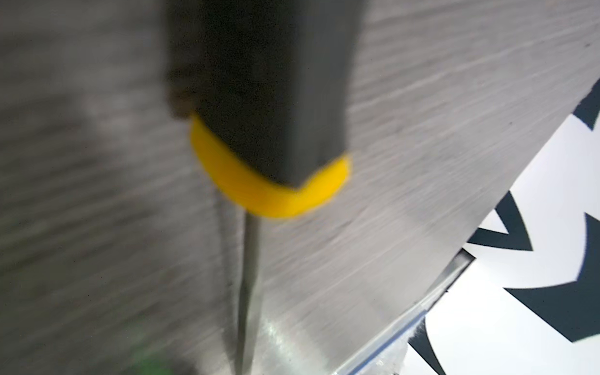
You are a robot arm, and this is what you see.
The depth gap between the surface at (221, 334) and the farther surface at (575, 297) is twenty-seven centimetres.
